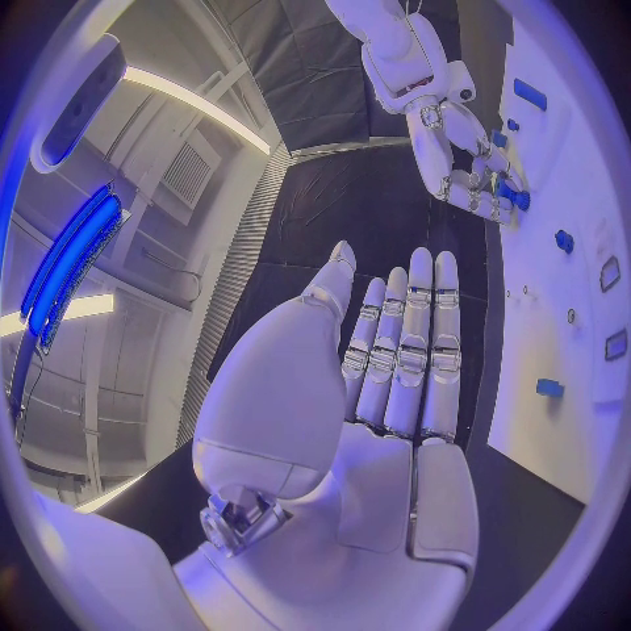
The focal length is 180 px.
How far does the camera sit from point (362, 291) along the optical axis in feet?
2.49

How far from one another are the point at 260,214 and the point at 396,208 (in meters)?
1.06

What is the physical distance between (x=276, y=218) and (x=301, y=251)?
15.64 inches

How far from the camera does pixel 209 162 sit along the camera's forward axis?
1.55 metres

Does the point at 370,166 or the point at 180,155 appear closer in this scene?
the point at 370,166

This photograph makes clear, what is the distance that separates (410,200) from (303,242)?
0.62m

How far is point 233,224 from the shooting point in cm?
151.9

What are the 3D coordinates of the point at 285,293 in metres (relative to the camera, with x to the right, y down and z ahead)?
(-0.180, -0.107, 0.985)

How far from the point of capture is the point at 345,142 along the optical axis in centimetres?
102.9

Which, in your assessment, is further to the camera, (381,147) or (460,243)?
(381,147)

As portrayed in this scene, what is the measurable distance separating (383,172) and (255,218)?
3.391ft

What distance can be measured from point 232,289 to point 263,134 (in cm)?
174.8

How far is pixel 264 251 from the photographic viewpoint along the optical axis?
3.859ft

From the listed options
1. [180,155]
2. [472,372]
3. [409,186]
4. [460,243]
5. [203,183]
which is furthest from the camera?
[203,183]

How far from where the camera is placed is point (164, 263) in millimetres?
1466

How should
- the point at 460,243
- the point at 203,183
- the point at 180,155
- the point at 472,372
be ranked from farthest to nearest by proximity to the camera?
1. the point at 203,183
2. the point at 180,155
3. the point at 460,243
4. the point at 472,372

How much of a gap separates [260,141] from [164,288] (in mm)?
1702

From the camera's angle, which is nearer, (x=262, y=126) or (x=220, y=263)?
(x=220, y=263)

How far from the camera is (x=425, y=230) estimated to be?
0.68 meters

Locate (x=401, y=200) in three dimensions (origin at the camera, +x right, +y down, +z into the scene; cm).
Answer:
(42.1, -47.3, 76.5)

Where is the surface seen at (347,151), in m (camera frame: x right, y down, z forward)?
(0.208, -0.934, 1.037)

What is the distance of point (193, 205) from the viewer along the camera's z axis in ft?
5.09

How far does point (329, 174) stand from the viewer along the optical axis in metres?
1.06
